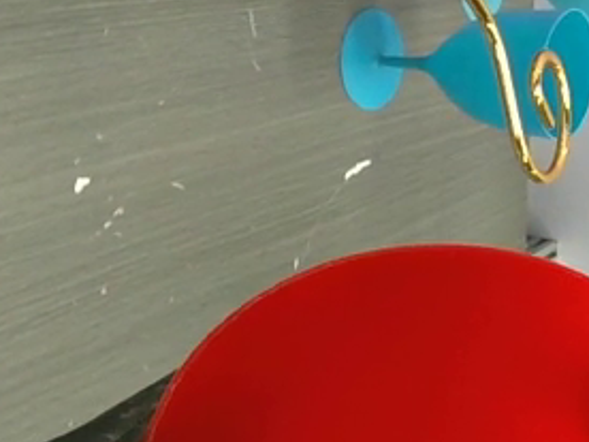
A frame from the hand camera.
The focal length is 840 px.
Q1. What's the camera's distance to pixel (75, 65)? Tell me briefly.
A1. Around 0.464 m.

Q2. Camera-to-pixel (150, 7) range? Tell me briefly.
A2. Maybe 0.491 m.

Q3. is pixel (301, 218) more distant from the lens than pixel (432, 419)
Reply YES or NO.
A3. YES

